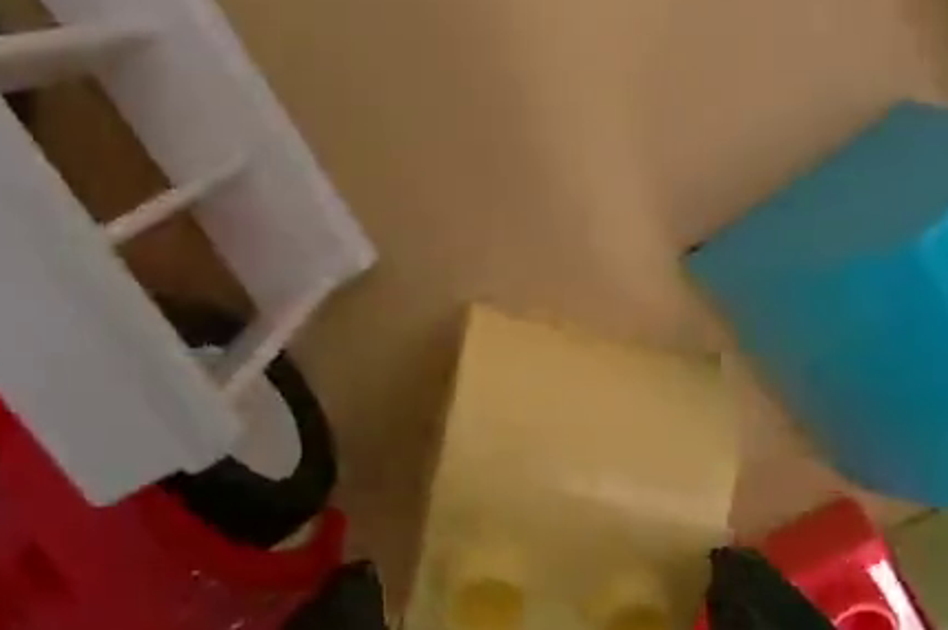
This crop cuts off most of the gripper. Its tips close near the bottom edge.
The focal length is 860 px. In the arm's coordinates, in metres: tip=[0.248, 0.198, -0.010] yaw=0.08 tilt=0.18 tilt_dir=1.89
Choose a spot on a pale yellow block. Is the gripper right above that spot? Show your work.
Pale yellow block: at (583, 439)
Going straight down, the gripper lands at: (550, 602)
Offset right in the image ≈ 0.004 m
Offset up in the image ≈ 0.021 m
Image right, in the arm's axes = (cos(yaw), sin(yaw)) = (cos(0.08), sin(0.08)) = (0.997, 0.080)
Image up, in the arm's axes = (-sin(yaw), cos(yaw)) = (-0.080, 0.997)
Move = offset right × image right + offset up × image up = 0.004 × (0.997, 0.080) + 0.021 × (-0.080, 0.997) = (0.002, 0.021) m
Goal = tip + move = (0.248, 0.198) + (0.002, 0.021) = (0.250, 0.219) m
Distance to move = √(0.002² + 0.021²) = 0.021 m
Lined up (within 0.02 m)? 0.021 ≥ 0.02, so no
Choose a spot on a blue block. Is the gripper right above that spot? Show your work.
Blue block: at (924, 307)
Going straight down, the gripper lands at: (550, 602)
Offset right in the image ≈ 0.033 m
Offset up in the image ≈ 0.037 m
Image right, in the arm's axes = (cos(yaw), sin(yaw)) = (cos(0.08), sin(0.08)) = (0.997, 0.080)
Image up, in the arm's axes = (-sin(yaw), cos(yaw)) = (-0.080, 0.997)
Move = offset right × image right + offset up × image up = 0.033 × (0.997, 0.080) + 0.037 × (-0.080, 0.997) = (0.030, 0.040) m
Goal = tip + move = (0.248, 0.198) + (0.030, 0.040) = (0.278, 0.238) m
Distance to move = √(0.030² + 0.040²) = 0.050 m
Lined up (within 0.02 m)? 0.050 ≥ 0.02, so no
